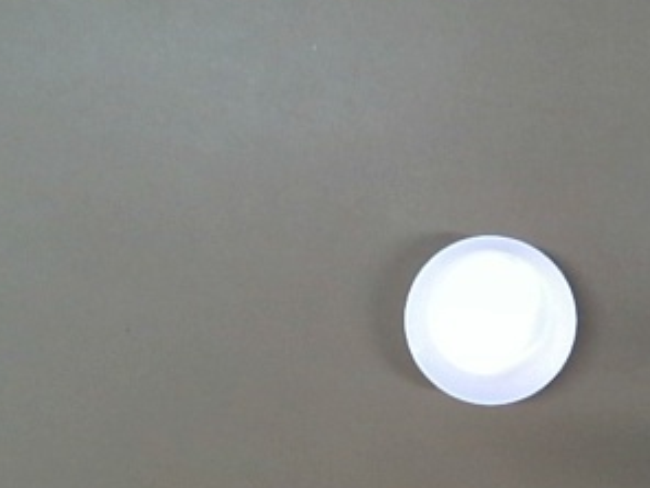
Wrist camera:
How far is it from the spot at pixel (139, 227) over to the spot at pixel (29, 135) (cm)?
Roughly 10.9 cm in a straight line.
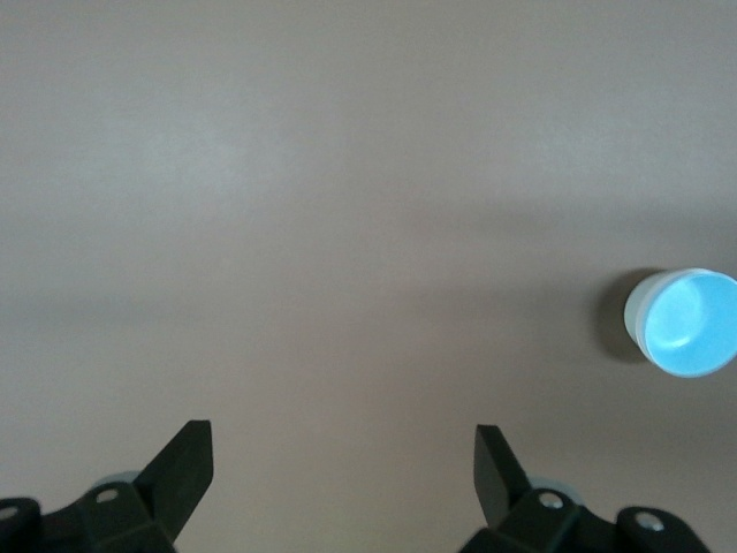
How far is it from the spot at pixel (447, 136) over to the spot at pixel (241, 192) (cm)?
Roughly 24.0 cm in a straight line.
